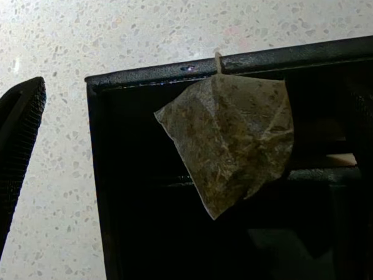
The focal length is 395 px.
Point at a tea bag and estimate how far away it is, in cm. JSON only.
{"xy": [236, 140], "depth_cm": 11.6}
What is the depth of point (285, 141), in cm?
11.5
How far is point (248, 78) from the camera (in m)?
0.116
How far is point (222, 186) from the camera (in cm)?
11.5
